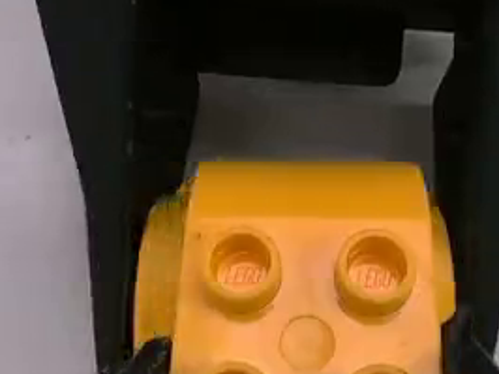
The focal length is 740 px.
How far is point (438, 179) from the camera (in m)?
0.17
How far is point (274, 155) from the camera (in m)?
0.18
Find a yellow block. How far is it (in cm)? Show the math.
Pixel: (316, 294)
Edge pixels: (173, 358), (439, 358)
Size in pixels = 439 - 173 = 266 px
Real size: about 3.2 cm
Distance = focal length * real size / size in pixels = 740 * 3.2 / 266 = 8.9 cm
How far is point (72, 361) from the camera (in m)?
0.15
